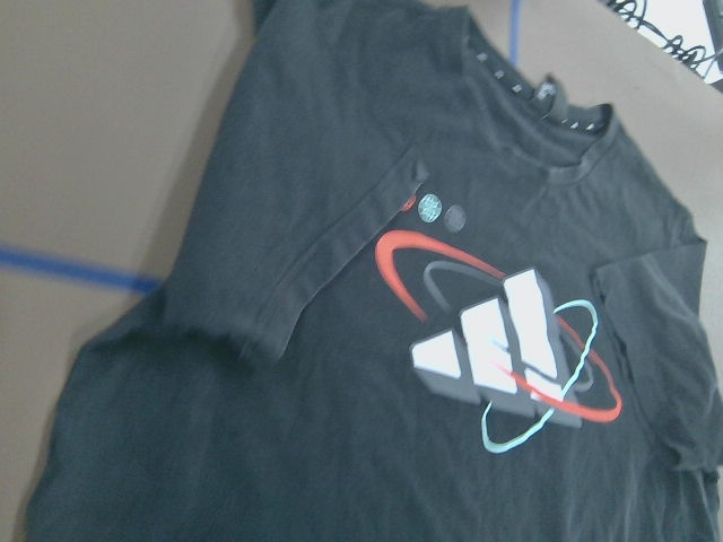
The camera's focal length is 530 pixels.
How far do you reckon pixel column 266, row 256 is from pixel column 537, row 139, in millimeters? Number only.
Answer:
274
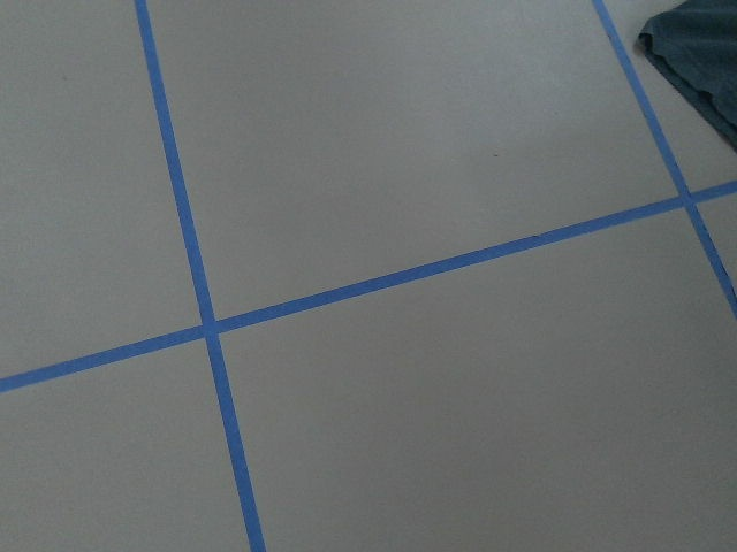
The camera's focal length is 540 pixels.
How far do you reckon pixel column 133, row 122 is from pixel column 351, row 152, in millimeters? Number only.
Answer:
183
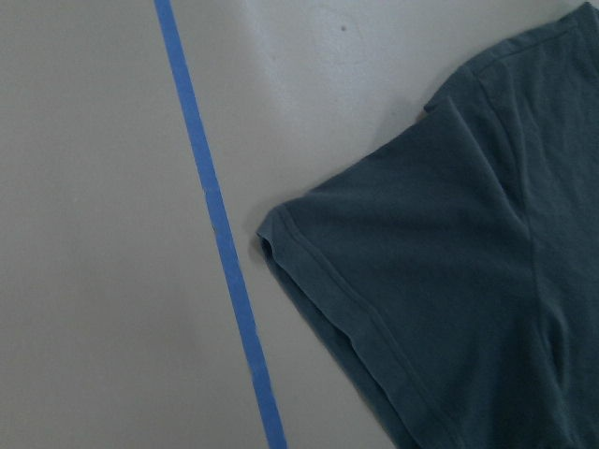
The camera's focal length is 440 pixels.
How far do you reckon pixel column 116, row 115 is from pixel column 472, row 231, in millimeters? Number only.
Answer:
239
